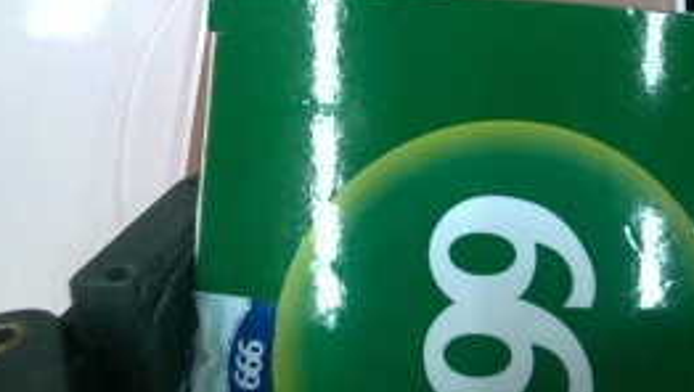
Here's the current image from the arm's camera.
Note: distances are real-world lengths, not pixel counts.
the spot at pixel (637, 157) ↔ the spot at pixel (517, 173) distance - 16 mm
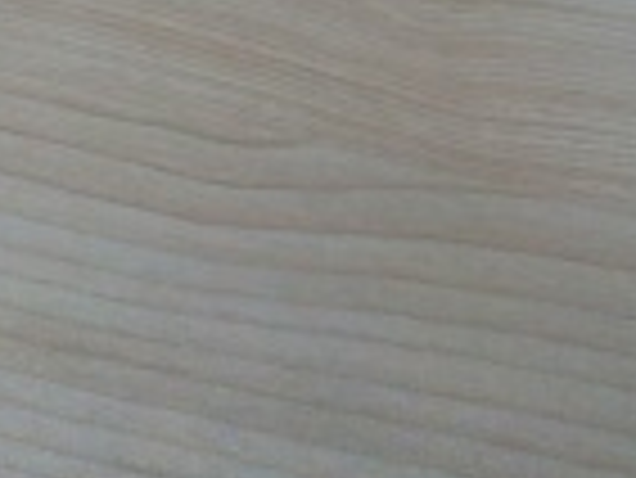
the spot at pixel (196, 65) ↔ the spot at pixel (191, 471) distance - 83 mm
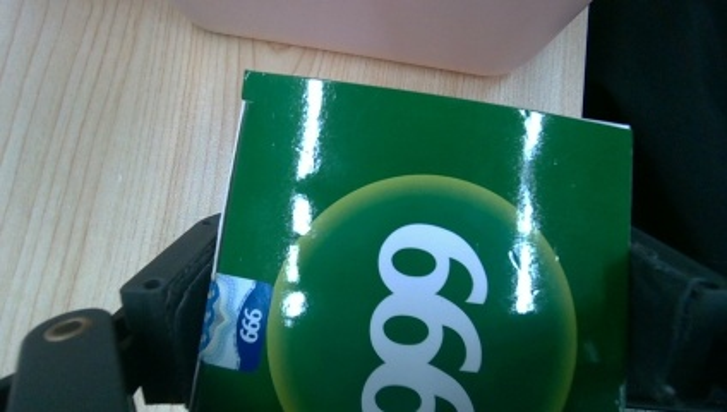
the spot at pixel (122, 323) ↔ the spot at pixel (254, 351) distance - 23 mm
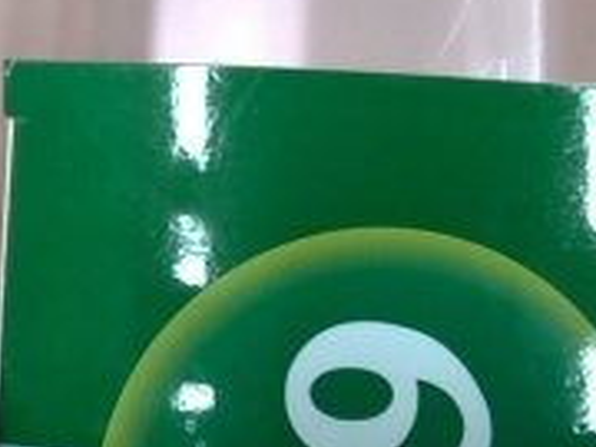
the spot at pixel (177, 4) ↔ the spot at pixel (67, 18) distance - 34 mm
